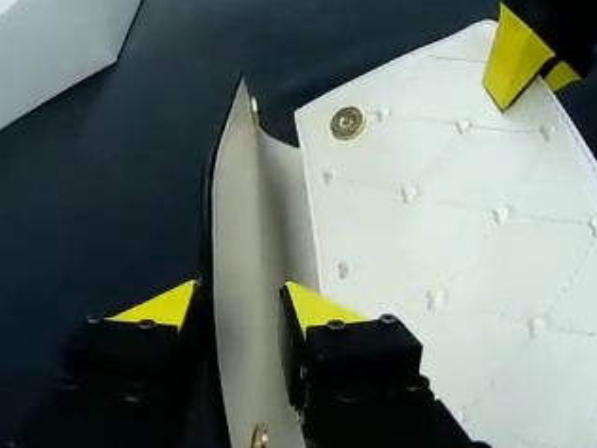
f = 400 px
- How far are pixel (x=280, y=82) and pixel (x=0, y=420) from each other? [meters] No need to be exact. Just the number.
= 0.37
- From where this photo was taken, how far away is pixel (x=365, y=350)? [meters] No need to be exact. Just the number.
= 0.08
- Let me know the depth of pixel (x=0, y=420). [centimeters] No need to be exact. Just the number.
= 23
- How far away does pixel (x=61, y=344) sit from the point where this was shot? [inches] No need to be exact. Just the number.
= 10
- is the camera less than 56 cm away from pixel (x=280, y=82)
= Yes.
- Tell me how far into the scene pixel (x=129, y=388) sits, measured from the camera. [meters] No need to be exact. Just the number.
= 0.07
